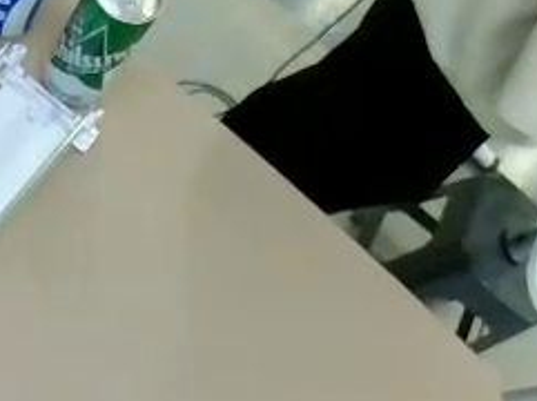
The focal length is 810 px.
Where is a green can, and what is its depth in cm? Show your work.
Position in the image: (119, 5)
Opposite edges: (72, 13), (130, 52)
Apparent size = sqrt((130 - 72)^2 + (52 - 13)^2) = 70 px
Physical size ≈ 4.8 cm
Distance = focal length * physical size / apparent size = 810 * 4.8 / 70 = 55.5 cm
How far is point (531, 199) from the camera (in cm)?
154.6
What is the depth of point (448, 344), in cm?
73.0
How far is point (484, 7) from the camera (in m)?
0.758
